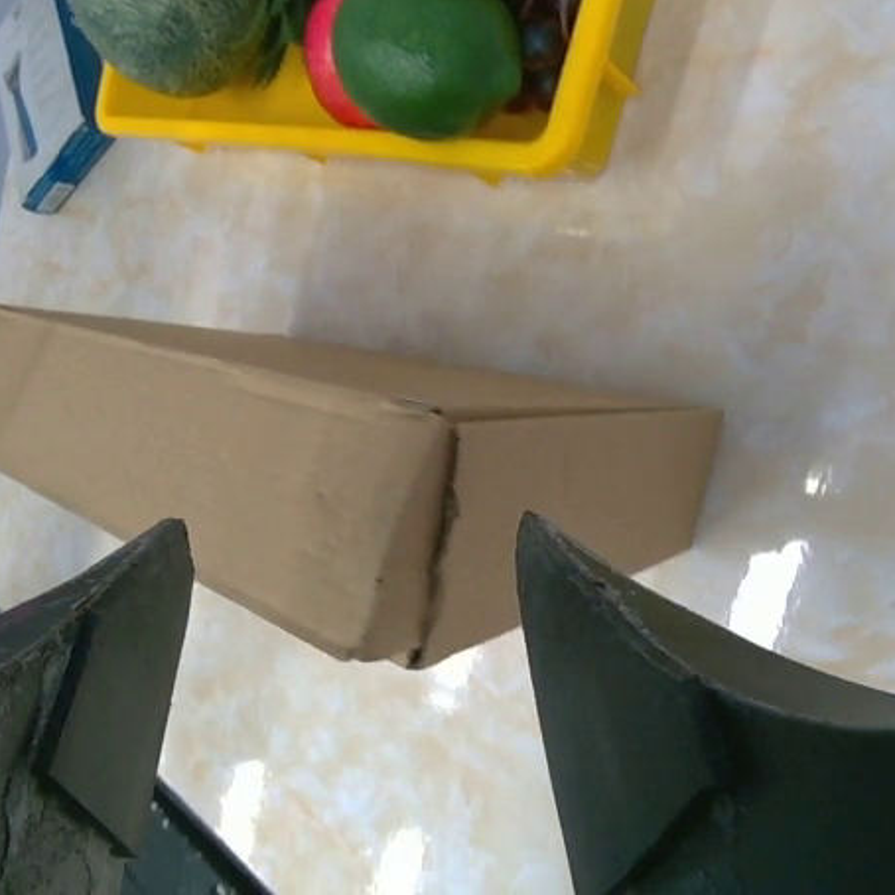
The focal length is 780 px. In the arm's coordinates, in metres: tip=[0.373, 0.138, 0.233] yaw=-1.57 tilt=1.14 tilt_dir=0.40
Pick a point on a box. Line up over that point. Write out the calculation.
Box: at (349, 489)
Spot straight below the gripper: (489, 532)
Error right in the image: about -0.021 m
Error up in the image: about 0.010 m
Image right, in the arm's axes = (cos(yaw), sin(yaw)) = (cos(-1.57), sin(-1.57)) = (0.001, -1.000)
Image up, in the arm's axes = (-sin(yaw), cos(yaw)) = (1.000, 0.001)
Move = error right * image right + error up * image up = -0.021 * (0.001, -1.000) + 0.010 * (1.000, 0.001) = (0.010, 0.021) m
Goal = tip + move = (0.373, 0.138) + (0.010, 0.021) = (0.383, 0.159) m
Length of the move = sqrt(0.010^2 + 0.021^2) = 0.023 m
Lined up before the move (within 0.02 m)? 0.023 >= 0.02, so no
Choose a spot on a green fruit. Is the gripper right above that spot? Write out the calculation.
Green fruit: at (424, 38)
Spot straight below the gripper: (489, 532)
Error right in the image: about -0.058 m
Error up in the image: about 0.182 m
Image right, in the arm's axes = (cos(yaw), sin(yaw)) = (cos(-1.57), sin(-1.57)) = (0.001, -1.000)
Image up, in the arm's axes = (-sin(yaw), cos(yaw)) = (1.000, 0.001)
Move = error right * image right + error up * image up = -0.058 * (0.001, -1.000) + 0.182 * (1.000, 0.001) = (0.182, 0.058) m
Goal = tip + move = (0.373, 0.138) + (0.182, 0.058) = (0.555, 0.196) m
Length of the move = sqrt(0.182^2 + 0.058^2) = 0.191 m
Lined up (within 0.02 m)? 0.191 >= 0.02, so no
